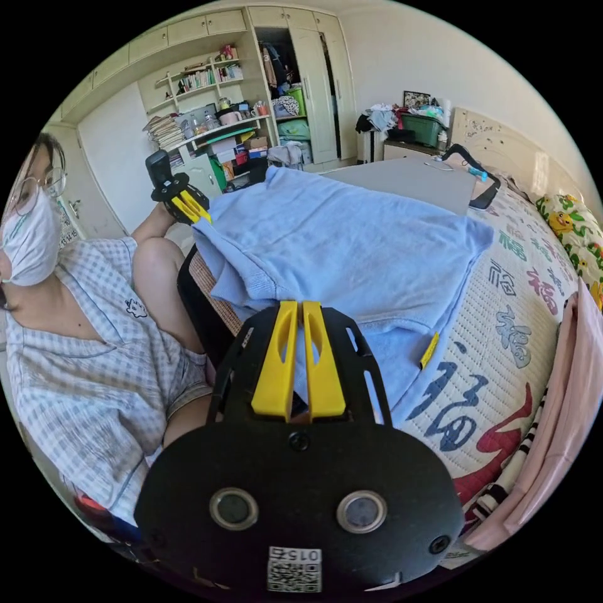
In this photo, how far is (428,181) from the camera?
39.7 cm

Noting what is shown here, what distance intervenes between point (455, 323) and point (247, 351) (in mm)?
216

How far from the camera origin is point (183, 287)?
29.8 centimetres

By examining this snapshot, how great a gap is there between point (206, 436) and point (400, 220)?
0.33m

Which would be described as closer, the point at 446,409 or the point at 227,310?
the point at 446,409

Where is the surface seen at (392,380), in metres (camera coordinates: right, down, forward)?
(0.079, 0.064, 0.133)

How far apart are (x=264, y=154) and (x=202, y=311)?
82.86 inches

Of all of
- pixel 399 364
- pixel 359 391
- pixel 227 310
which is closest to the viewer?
pixel 359 391

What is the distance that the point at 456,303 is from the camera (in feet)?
0.52

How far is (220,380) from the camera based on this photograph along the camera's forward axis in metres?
0.07

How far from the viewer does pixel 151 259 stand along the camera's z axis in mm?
320

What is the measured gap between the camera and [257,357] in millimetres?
78

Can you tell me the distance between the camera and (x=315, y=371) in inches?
2.84

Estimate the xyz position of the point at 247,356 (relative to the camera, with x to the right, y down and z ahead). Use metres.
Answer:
(-0.024, 0.024, 0.078)

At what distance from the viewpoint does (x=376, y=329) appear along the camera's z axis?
153mm

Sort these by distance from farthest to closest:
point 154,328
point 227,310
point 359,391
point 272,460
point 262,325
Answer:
point 154,328 → point 227,310 → point 262,325 → point 359,391 → point 272,460

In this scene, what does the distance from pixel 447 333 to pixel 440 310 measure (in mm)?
26

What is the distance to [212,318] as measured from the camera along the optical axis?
23.5 centimetres

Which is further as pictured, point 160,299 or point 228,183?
point 228,183

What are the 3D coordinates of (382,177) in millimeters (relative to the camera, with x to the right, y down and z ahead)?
(243, -380, 417)

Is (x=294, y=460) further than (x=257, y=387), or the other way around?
(x=257, y=387)

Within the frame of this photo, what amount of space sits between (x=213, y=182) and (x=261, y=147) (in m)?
0.65

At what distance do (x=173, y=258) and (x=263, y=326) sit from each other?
0.41 metres
